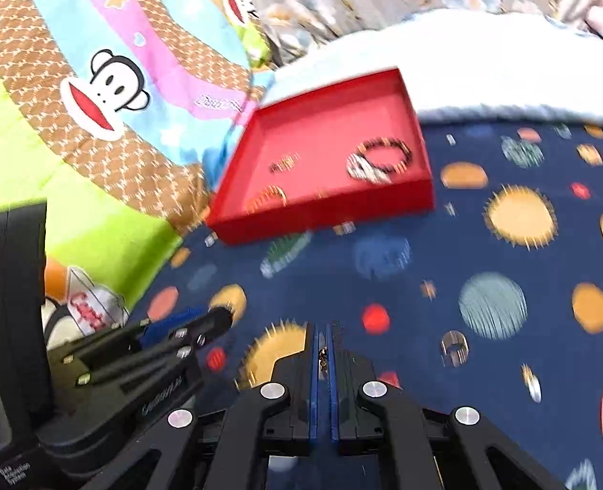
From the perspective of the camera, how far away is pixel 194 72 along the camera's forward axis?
0.62 metres

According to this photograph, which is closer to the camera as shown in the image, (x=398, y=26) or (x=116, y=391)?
(x=116, y=391)

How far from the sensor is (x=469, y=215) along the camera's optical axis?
0.23 metres

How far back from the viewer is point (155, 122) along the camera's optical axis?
51.4 centimetres

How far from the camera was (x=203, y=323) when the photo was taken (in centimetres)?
16.9

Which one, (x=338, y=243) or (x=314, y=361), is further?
(x=338, y=243)

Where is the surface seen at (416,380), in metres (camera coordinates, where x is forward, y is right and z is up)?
(0.163, 0.072, -0.086)

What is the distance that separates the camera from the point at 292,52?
1.06 metres

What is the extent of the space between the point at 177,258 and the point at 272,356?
0.23 m

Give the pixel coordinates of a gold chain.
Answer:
(322, 359)

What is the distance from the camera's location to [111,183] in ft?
1.31

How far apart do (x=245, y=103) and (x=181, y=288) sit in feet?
1.52

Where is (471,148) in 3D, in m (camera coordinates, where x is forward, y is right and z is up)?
(0.299, 0.201, 0.118)

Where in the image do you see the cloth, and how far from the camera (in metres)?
[454, 347], 0.166 metres

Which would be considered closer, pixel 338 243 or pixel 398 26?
pixel 338 243

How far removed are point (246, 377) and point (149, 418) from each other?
0.439 ft

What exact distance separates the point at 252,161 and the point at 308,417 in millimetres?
403

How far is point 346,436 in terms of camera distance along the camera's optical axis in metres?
0.06

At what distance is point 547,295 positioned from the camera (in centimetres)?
15.3
